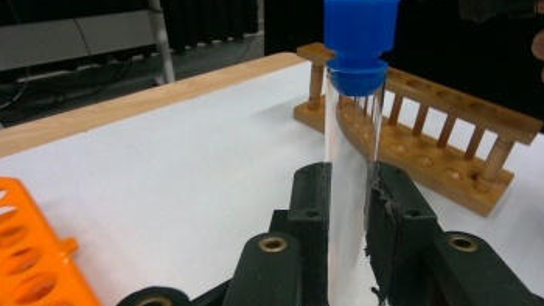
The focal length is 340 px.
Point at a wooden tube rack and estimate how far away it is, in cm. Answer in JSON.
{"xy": [470, 179], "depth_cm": 32.1}
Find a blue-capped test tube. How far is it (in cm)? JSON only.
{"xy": [359, 16], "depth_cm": 6.0}
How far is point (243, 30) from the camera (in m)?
2.503
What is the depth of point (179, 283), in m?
0.227
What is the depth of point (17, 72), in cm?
165.1
